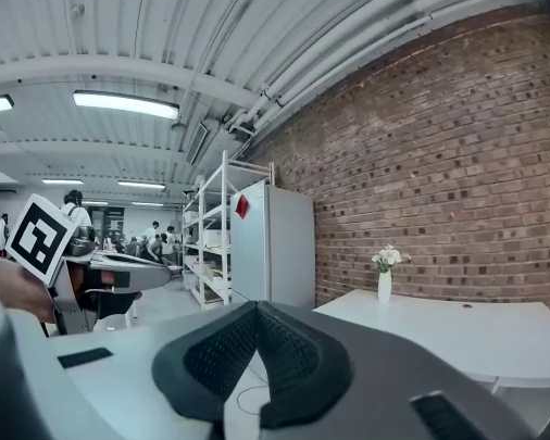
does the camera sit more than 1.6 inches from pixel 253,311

Yes

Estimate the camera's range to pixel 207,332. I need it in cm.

6.3

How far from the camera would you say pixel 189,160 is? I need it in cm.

273.1

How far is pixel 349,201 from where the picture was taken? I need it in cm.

121.3

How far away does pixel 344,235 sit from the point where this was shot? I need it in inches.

48.7

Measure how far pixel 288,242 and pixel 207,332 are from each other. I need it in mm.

1117

